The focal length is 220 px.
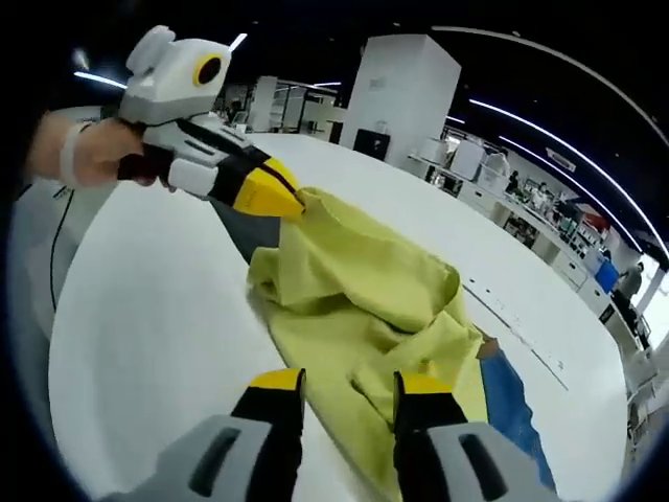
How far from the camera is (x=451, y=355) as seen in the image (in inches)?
6.37

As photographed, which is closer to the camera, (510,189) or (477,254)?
(477,254)

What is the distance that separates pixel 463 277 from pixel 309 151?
2.761 ft

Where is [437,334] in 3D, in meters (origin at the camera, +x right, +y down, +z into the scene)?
(0.075, 0.055, 0.166)

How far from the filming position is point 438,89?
2016 millimetres

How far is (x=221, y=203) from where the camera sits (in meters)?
0.33

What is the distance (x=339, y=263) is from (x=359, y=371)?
8.6 centimetres

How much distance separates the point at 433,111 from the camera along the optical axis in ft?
7.29

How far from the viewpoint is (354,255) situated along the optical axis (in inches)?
6.75

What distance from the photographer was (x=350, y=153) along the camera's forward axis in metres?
1.07

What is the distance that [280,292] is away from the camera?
6.93 inches

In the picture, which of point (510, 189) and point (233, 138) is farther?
point (510, 189)

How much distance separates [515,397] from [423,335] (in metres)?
0.14

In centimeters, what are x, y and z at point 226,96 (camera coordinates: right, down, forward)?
(-308.3, -436.1, 372.0)

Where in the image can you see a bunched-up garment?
(355,303)

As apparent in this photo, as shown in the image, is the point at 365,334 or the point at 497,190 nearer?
the point at 365,334

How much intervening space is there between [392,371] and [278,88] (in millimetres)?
6520

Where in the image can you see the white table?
[146, 314]

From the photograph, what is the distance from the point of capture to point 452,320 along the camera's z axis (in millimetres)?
175
